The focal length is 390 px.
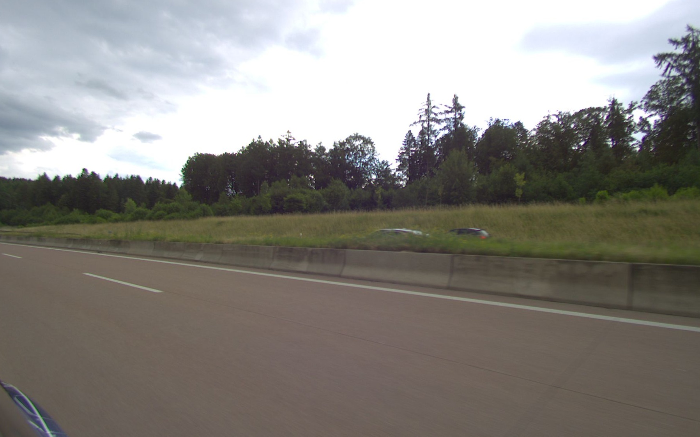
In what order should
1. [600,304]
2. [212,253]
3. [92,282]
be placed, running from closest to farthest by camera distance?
1. [600,304]
2. [92,282]
3. [212,253]

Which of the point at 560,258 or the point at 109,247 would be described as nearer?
the point at 560,258

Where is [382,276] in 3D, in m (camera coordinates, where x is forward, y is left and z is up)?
(10.45, -0.88, -1.53)

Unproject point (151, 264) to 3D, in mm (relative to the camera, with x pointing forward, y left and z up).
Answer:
(16892, 8643, -1949)

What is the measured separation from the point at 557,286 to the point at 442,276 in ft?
8.30

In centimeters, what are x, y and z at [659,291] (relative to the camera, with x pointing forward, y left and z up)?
(671, -533, -123)

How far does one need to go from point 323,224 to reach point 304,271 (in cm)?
3583

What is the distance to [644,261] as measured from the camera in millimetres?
7081

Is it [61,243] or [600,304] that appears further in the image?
[61,243]

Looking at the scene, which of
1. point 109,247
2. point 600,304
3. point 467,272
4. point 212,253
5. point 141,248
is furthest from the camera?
point 109,247

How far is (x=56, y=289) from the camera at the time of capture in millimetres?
9663

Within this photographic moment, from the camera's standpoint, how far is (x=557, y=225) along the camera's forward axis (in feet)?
99.7

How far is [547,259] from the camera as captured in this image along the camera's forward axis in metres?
7.93

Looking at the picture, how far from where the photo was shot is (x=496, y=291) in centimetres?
836

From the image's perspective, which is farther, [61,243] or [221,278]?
[61,243]

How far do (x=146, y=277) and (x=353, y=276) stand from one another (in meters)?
6.43

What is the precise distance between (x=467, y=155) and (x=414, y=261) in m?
52.3

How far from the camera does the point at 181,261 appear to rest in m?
18.0

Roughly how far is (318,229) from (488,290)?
39182mm

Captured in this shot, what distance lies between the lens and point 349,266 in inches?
450

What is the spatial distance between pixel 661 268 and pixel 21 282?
615 inches

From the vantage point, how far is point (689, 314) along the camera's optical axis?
6.32 m

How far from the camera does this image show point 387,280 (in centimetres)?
1031
